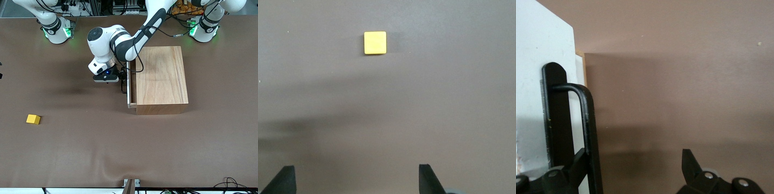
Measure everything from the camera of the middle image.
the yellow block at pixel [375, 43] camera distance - 484 mm
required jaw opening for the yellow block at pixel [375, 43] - 54 mm
